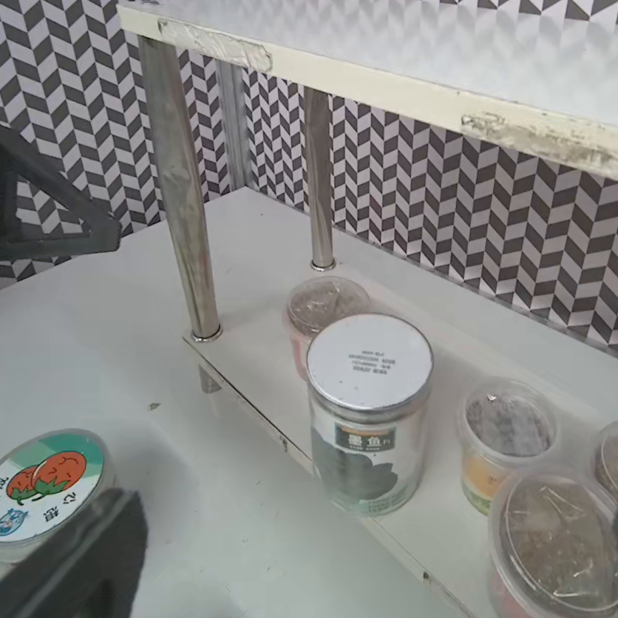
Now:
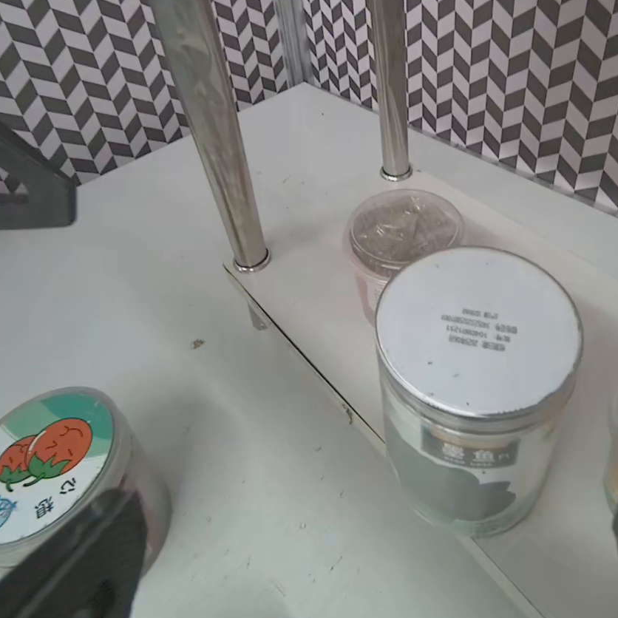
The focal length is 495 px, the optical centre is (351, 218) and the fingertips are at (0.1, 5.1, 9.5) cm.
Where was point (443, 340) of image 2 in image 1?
[349, 368]
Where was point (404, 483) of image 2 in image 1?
[324, 480]
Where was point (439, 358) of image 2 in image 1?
[346, 379]
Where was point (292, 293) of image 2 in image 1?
[240, 355]
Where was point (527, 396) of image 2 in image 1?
[399, 397]
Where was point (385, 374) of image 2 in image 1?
[312, 391]
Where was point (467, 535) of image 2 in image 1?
[367, 515]
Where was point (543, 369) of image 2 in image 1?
[408, 382]
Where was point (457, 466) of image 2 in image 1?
[358, 451]
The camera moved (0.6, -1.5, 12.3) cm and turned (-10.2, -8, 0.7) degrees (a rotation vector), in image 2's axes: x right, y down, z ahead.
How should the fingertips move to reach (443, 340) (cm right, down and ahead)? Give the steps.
Same point in image 1: (349, 368)
Lens distortion: small, but non-square pixels can throw off triangulation
Depth ≈ 20.3 cm
Right of the camera ≈ 3.8 cm
Down from the camera ≈ 4.7 cm
From the fingertips = (right, down, depth) - fingertips = (3.8, 4.7, 20.3) - (0.1, 5.1, 9.5) = (3.7, -0.4, 10.8) cm
Between the fingers? no
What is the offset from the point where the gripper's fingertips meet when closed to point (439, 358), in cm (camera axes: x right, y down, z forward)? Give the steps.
Same point in image 1: (346, 379)
Lens distortion: small, but non-square pixels can throw off triangulation
Depth ≈ 19.7 cm
Right of the camera ≈ 3.5 cm
Down from the camera ≈ 5.2 cm
From the fingertips = (right, down, depth) - fingertips = (3.5, 5.2, 19.7) - (0.1, 5.1, 9.5) = (3.4, 0.1, 10.2) cm
Between the fingers? no
